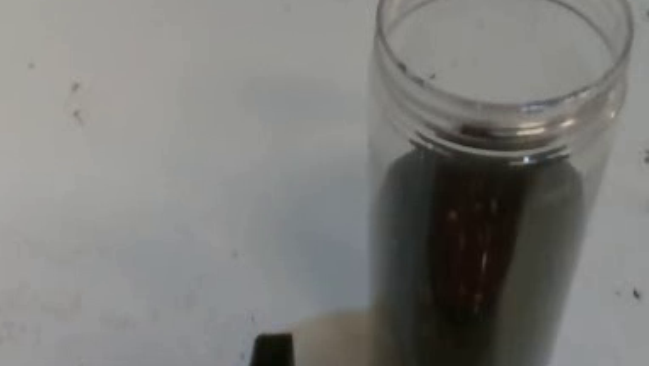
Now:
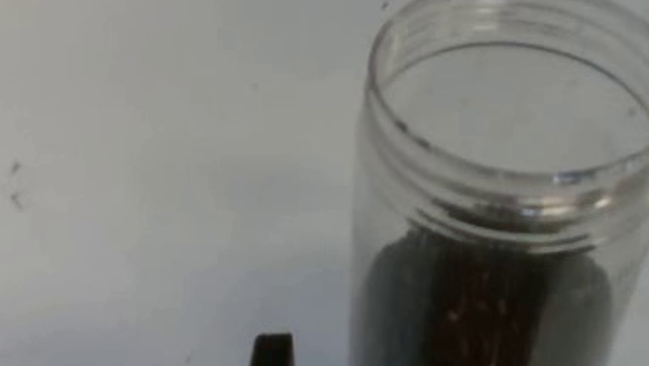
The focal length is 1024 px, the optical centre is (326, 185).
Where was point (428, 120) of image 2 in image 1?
[428, 56]
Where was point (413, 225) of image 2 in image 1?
[414, 145]
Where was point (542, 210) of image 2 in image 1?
[516, 132]
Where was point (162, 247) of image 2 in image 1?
[208, 157]
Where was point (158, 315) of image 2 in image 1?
[207, 216]
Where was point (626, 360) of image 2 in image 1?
[616, 249]
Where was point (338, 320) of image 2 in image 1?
[364, 219]
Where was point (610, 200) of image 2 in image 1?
[573, 120]
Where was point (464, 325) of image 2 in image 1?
[458, 222]
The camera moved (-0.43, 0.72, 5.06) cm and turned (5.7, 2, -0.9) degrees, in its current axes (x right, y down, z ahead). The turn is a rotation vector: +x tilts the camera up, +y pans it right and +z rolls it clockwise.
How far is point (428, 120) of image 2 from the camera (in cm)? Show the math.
In image 1: (428, 56)
Lens distortion: small
Without the rotation = (428, 56) rotated by (-5.7, -2, 0.9) degrees = (393, 160)
Parallax in y = 160 - 120 = 40 px
Pixels from centre = 160 - 185 = -25 px
Depth = (focal length * move down - pixels from centre * move ahead) / parallax = (1024 * 0.72 - (-25) * 5.06) / 40 = (737.28 - (-126.5)) / 40 = 863.78 / 40 = 21.6 cm
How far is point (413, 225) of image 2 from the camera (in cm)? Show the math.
In image 1: (414, 145)
Lens distortion: small
Without the rotation = (414, 145) rotated by (-5.7, -2, 0.9) degrees = (378, 248)
Parallax in x = 378 - 413 = -35 px
Pixels from centre = 378 - 326 = 52 px
Depth = (focal length * move right - pixels from centre * move ahead) / parallax = (1024 * (-0.43) - 52 * 5.06) / (-35) = (-440.32 - 263.12) / (-35) = -703.44 / (-35) = 20.1 cm
